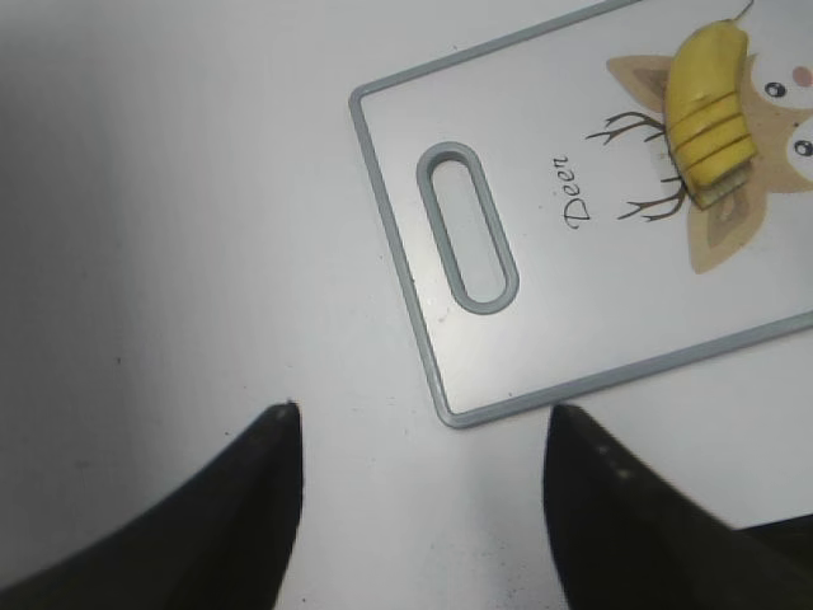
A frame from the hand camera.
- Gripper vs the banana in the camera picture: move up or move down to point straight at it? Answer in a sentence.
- In the wrist camera frame, the gripper points at the banana by going up.
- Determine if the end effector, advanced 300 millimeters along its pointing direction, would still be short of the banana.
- No.
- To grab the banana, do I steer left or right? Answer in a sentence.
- To line up with the banana, the gripper must shift right.
